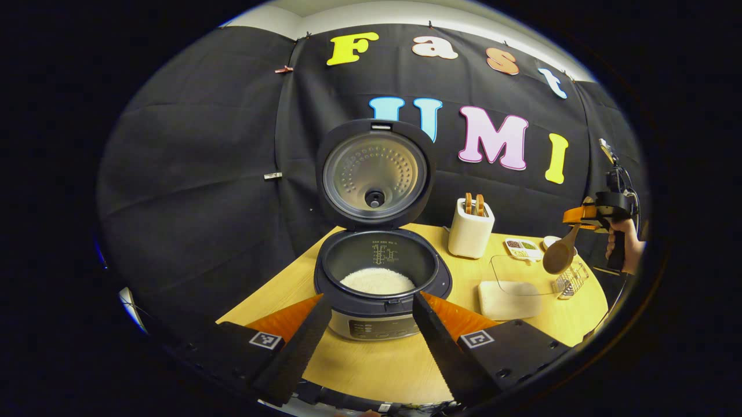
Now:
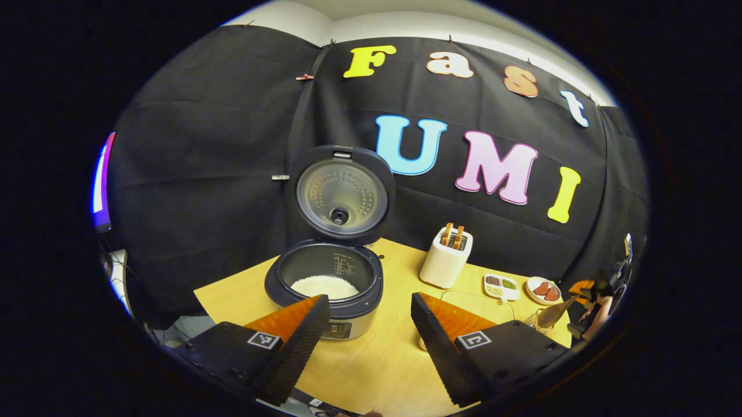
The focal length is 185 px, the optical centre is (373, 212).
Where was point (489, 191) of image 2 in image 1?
[491, 160]
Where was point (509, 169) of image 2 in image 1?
[506, 139]
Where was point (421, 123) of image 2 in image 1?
[416, 102]
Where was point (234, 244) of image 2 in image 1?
[238, 256]
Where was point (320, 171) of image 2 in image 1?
[351, 149]
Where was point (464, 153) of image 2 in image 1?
[462, 127]
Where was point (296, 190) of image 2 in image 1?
[323, 178]
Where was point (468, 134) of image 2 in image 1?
[464, 109]
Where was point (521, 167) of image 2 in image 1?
[515, 136]
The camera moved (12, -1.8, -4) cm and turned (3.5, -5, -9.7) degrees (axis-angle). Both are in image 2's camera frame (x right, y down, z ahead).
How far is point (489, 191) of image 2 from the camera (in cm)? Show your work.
In image 1: (491, 160)
Lens distortion: too large to triangulate
Depth ≈ 67.9 cm
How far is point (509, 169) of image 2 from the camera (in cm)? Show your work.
In image 1: (506, 139)
Lens distortion: too large to triangulate
Depth ≈ 61.7 cm
